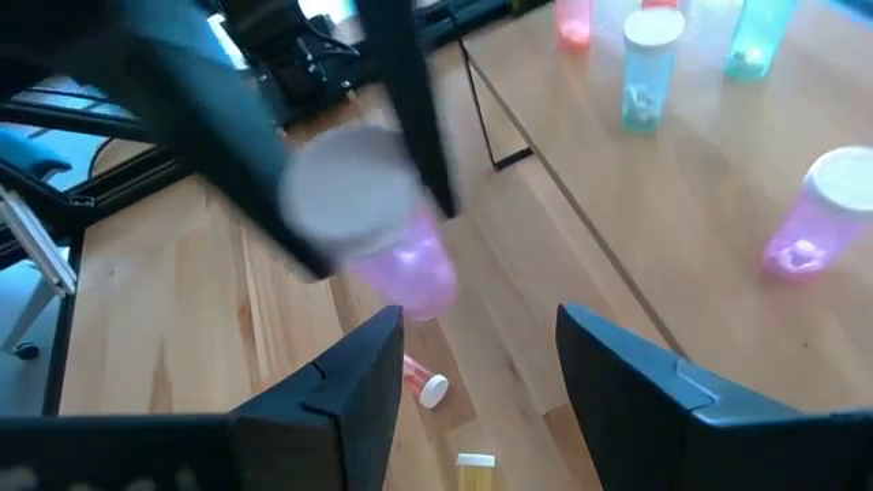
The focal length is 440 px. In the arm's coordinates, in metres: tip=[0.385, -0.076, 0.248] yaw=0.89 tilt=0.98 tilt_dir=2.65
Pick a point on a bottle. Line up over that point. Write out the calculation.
Bottle: pixel (389, 253)
Spot straight below the gripper: (561, 464)
Gap right in the picture ≈ -0.018 m
Gap up in the picture ≈ 0.009 m
Picture right, in the arm's axes = (cos(yaw), sin(yaw)) = (cos(0.89), sin(0.89)) = (0.629, 0.777)
Picture up, in the arm's axes = (-sin(yaw), cos(yaw)) = (-0.777, 0.629)
Move = gap right · picture right + gap up · picture up = -0.018 · (0.629, 0.777) + 0.009 · (-0.777, 0.629) = (-0.018, -0.008) m
New position = tip + move = (0.385, -0.076) + (-0.018, -0.008) = (0.367, -0.084) m
Distance to move = √((-0.018)² + (-0.008)²) = 0.01970 m
Lined up before moving (within 0.02 m)? 0.01970 < 0.02, so yes
